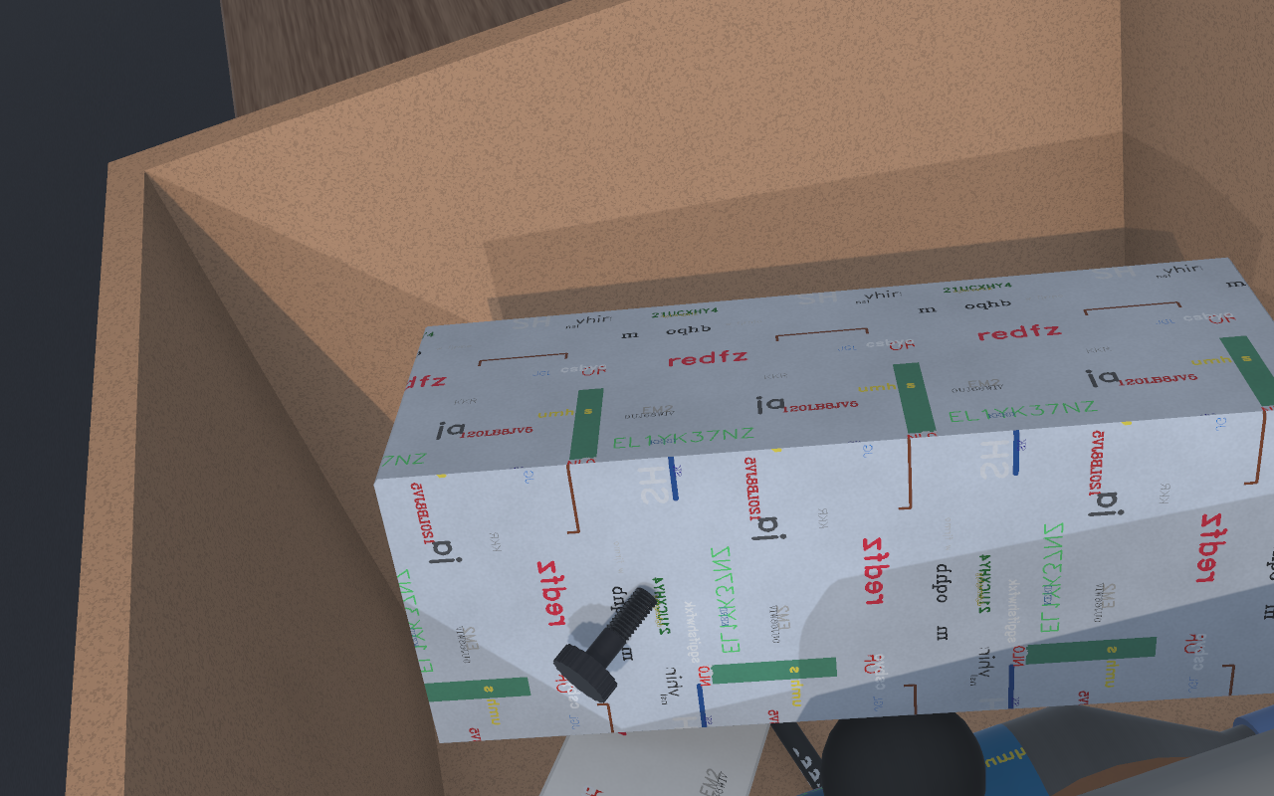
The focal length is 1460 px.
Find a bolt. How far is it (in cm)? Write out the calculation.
Pixel: (604, 649)
Edges: (575, 685), (649, 593)
Size in the image = sqrt((649 - 575)^2 + (685 - 593)^2) = 118 px
True size: about 2.6 cm
Distance from the camera = focal length * true size / size in the image = 1460 * 2.6 / 118 = 32.2 cm
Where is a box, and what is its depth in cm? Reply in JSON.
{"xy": [843, 502], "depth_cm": 31.5}
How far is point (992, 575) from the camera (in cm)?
32.4
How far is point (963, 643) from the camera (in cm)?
33.4
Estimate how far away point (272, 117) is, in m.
0.397
